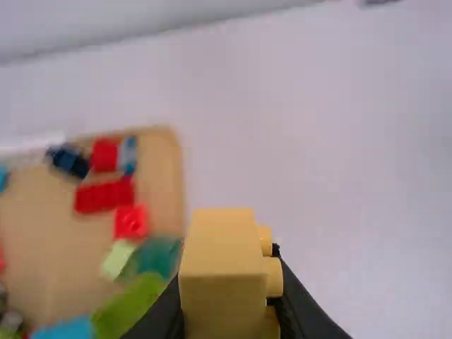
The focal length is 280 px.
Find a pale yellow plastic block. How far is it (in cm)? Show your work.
Pixel: (222, 273)
Opposite edges: (179, 273), (265, 273)
Apparent size = 265 − 179 = 86 px
Physical size ≈ 1.9 cm
Distance = focal length × physical size ÷ apparent size = 280 × 1.9 ÷ 86 = 6.2 cm
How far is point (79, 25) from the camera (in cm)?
42.8
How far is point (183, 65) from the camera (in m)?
0.41
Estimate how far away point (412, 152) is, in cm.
31.7
